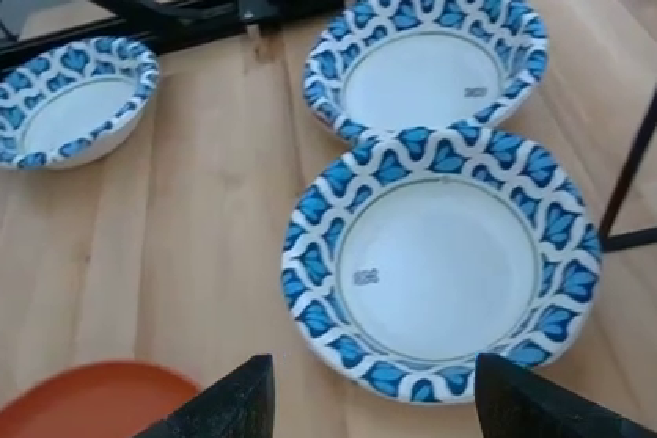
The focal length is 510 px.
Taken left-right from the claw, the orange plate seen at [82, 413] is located 7 in to the left.
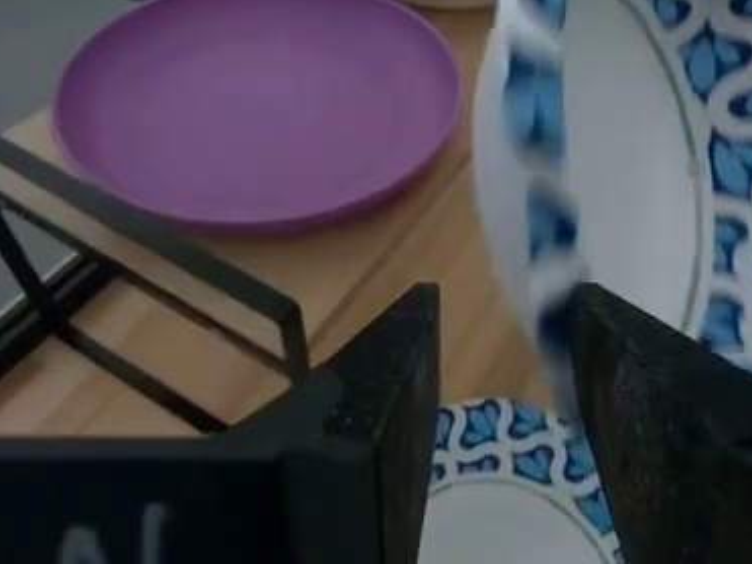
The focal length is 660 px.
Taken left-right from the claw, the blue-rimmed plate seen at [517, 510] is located 1 in to the right.
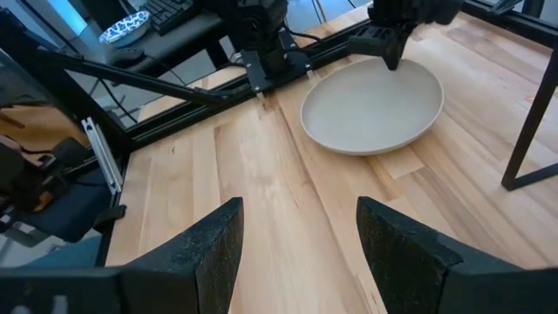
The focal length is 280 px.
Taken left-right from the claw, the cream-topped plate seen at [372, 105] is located 5 in to the right.
